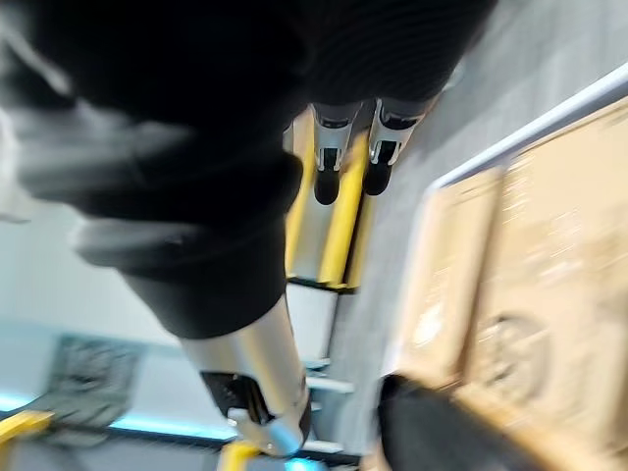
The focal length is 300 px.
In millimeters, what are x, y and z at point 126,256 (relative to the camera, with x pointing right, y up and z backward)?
(-43, -3, -72)

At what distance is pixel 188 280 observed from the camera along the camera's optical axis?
0.080 meters

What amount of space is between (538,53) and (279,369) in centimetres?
122.1

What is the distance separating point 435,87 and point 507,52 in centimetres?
128.2

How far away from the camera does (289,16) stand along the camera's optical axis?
0.042 m

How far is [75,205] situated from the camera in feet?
0.204

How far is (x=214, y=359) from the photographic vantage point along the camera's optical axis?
0.105m

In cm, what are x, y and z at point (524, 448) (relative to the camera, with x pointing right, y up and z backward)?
(16.2, -14.8, -21.4)

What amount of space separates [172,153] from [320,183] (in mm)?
134

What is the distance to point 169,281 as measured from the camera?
80 millimetres

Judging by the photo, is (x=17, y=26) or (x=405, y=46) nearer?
(x=17, y=26)

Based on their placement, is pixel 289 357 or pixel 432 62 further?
pixel 289 357

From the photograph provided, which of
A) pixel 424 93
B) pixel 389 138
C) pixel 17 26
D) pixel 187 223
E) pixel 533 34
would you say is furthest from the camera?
pixel 533 34

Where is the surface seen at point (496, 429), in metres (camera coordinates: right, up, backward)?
(0.157, -0.149, -0.241)

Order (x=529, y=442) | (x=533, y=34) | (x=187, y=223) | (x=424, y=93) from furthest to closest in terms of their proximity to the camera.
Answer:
(x=533, y=34), (x=529, y=442), (x=424, y=93), (x=187, y=223)

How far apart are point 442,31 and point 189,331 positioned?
105 mm

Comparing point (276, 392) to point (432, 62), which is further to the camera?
point (276, 392)

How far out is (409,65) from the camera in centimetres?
7.4

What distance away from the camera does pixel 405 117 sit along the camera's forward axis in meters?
0.124

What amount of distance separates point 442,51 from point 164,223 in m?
0.077

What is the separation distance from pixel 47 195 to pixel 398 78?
0.088 meters

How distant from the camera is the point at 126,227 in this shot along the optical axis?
0.067 meters

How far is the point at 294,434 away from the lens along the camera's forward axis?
14.3 cm
